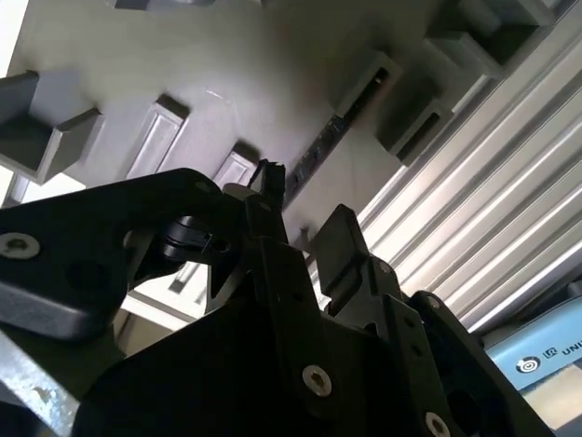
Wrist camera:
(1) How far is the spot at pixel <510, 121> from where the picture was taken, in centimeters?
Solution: I'd estimate 21.6 cm.
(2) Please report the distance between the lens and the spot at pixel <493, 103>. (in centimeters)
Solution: Estimated at 21.1 cm.
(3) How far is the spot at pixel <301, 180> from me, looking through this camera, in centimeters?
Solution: About 20.4 cm.
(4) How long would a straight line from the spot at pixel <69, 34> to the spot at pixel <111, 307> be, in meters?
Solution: Approximately 0.177 m.
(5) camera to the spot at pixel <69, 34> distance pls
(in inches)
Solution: The camera is 7.1 in from the spot at pixel <69, 34>.
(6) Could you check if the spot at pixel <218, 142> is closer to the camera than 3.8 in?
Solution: no
